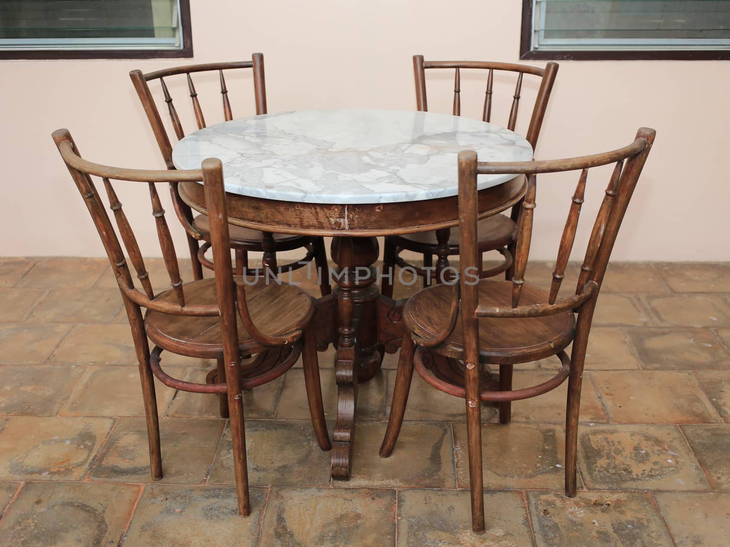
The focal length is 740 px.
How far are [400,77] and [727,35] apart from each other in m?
1.35

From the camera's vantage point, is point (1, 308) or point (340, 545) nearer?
point (340, 545)

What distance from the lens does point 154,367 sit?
186 cm

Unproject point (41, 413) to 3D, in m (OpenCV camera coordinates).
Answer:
(-1.00, 0.44, 2.28)

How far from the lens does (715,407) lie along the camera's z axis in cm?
228

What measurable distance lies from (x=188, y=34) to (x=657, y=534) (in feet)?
8.18

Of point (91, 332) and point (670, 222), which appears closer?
point (91, 332)

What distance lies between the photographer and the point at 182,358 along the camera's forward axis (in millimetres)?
2632

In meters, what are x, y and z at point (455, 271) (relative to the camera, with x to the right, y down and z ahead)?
(0.27, 0.00, 2.24)

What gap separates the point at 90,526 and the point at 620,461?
140cm

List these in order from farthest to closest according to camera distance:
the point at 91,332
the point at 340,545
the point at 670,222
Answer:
1. the point at 670,222
2. the point at 91,332
3. the point at 340,545

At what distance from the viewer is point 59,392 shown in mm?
2391

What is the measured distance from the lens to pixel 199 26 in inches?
119

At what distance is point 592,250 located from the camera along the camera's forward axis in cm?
163

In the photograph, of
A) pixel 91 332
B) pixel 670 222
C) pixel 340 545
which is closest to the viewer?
pixel 340 545

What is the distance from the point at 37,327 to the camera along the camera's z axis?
281cm

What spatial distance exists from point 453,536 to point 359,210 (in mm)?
815

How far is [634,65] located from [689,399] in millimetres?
1439

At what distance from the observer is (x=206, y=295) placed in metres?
1.94

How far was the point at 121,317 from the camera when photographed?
2895 millimetres

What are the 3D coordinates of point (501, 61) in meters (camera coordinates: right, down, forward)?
(0.56, -0.87, 3.04)

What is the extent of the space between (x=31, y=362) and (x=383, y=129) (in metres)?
1.47

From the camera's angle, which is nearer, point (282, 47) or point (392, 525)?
point (392, 525)
